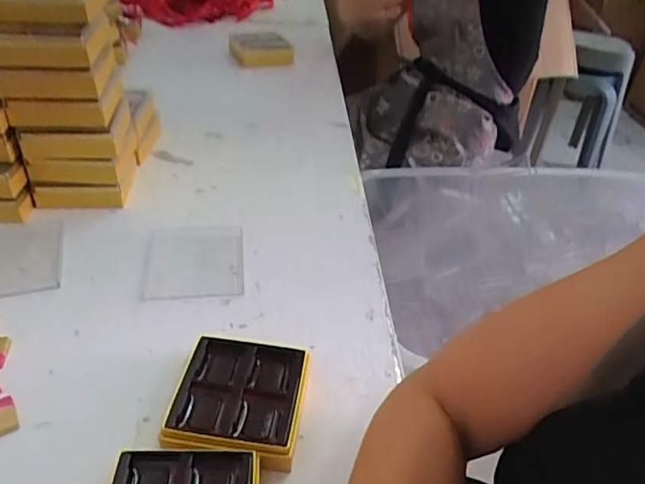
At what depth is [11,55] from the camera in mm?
545

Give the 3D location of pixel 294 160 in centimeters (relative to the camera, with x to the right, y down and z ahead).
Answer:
(-4.5, -13.0, 89.2)

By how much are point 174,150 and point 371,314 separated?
15.61 inches

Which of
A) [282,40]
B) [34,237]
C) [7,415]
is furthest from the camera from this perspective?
[282,40]

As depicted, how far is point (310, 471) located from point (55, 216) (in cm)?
42.5

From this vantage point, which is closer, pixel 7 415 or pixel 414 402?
pixel 414 402

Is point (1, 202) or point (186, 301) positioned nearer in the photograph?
point (186, 301)

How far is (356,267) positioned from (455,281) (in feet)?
1.146

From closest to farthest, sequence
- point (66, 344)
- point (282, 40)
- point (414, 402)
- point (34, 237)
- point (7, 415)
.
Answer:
point (414, 402), point (7, 415), point (66, 344), point (34, 237), point (282, 40)

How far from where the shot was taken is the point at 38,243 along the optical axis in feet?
1.962

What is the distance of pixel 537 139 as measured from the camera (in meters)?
2.010

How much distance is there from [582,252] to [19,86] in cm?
84.7

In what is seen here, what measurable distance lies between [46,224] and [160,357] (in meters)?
0.243

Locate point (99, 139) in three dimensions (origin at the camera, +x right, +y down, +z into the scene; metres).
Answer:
(-0.243, -0.111, 0.607)

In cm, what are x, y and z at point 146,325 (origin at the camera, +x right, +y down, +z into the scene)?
(-16.6, 7.9, 52.2)

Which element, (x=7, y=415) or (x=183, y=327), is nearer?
(x=7, y=415)

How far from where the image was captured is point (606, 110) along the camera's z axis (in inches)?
79.34

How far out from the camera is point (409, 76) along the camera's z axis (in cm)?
122.3

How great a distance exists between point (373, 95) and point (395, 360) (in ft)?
2.954

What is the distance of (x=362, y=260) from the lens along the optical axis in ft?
2.014

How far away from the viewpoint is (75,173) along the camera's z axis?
63.4cm

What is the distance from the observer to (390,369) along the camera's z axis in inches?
19.40

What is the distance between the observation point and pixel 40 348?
19.11 inches
